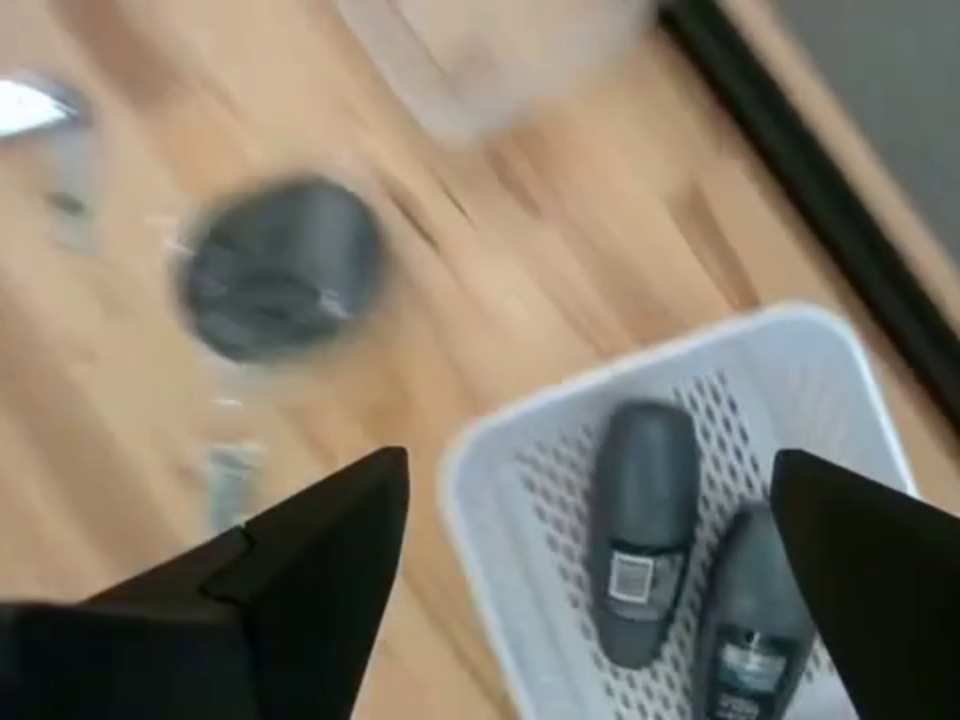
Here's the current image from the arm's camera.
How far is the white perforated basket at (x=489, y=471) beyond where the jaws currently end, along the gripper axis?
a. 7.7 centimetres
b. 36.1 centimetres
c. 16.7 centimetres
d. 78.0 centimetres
c
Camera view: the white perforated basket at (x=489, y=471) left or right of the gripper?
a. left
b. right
a
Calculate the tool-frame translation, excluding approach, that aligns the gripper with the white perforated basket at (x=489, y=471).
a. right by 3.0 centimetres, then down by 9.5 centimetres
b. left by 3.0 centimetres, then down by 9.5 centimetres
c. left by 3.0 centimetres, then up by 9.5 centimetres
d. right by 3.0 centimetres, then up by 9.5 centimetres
b
